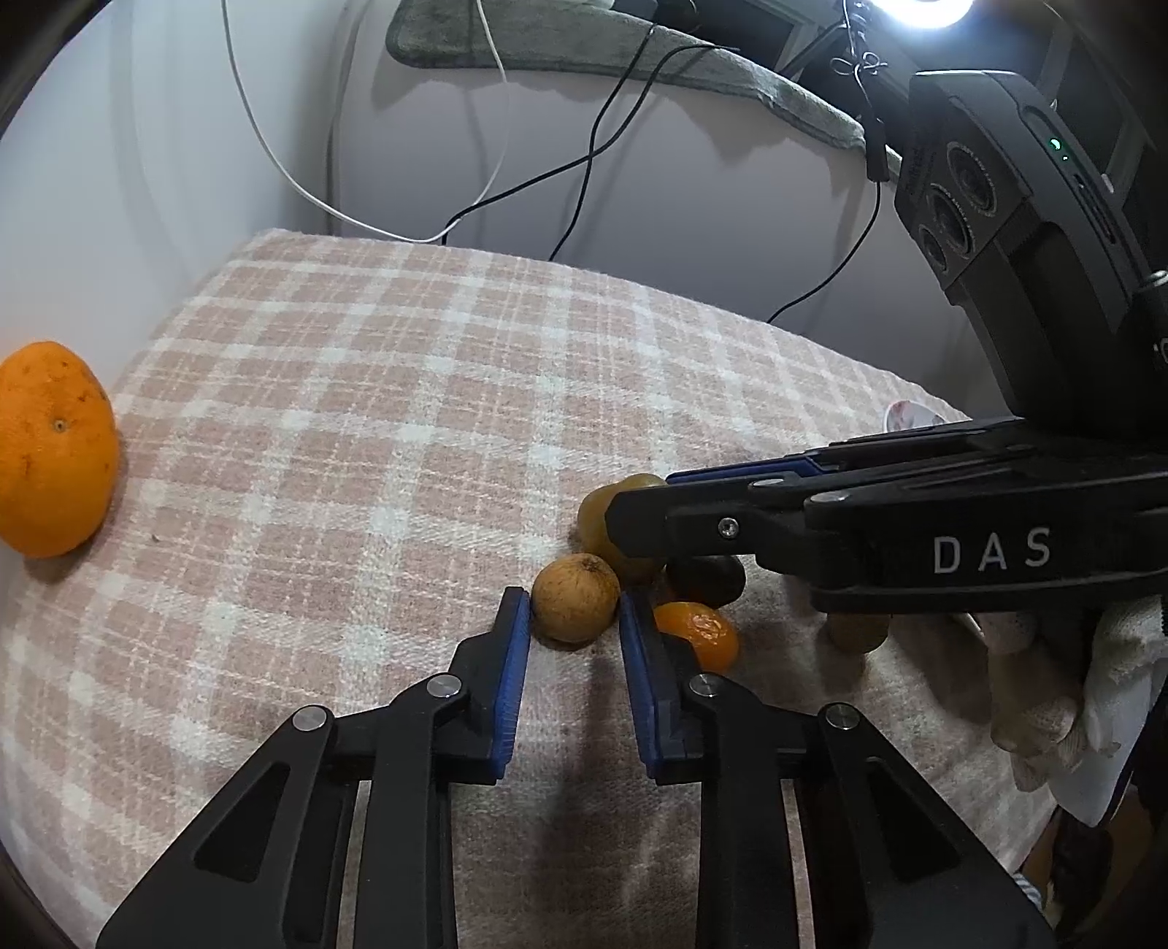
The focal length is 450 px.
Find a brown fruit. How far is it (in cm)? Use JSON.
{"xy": [574, 591], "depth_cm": 11.5}
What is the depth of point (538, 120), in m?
0.29
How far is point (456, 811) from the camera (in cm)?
8.7
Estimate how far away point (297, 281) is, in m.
0.19
